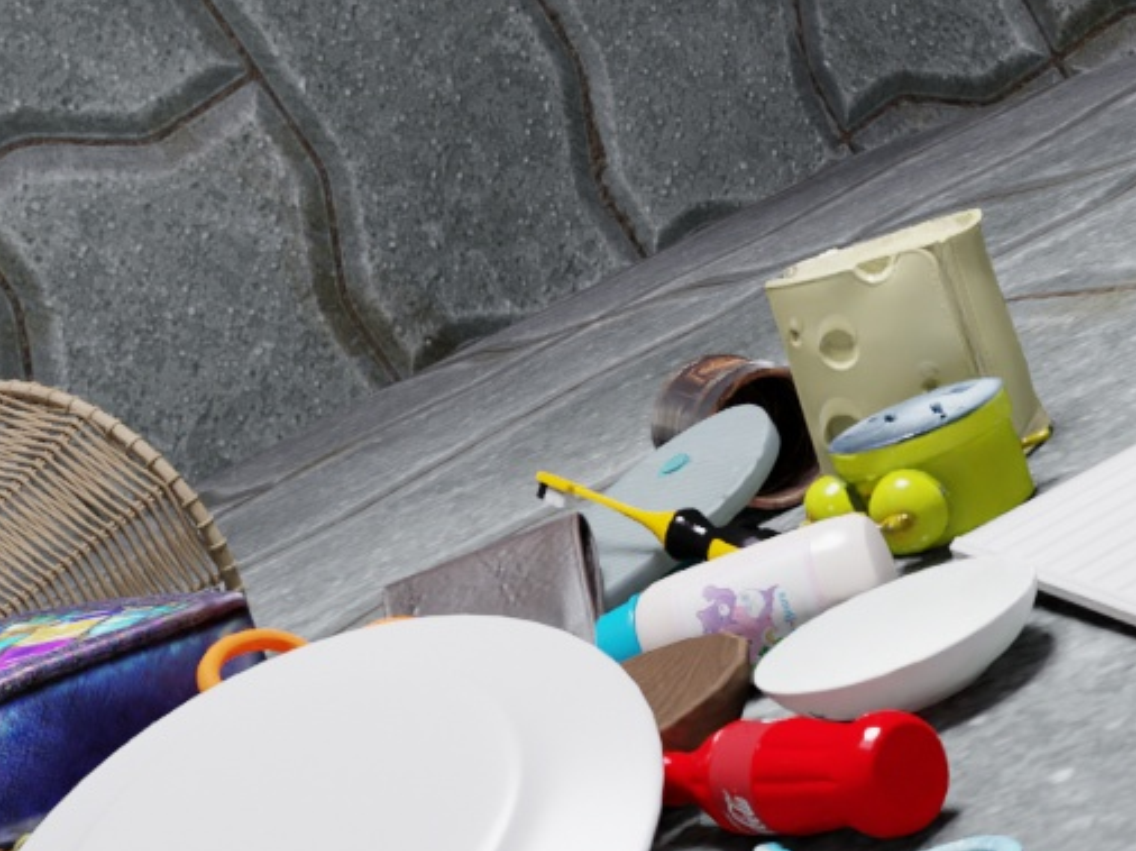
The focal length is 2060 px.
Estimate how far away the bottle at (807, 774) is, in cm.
63.3
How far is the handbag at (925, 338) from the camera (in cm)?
99.1
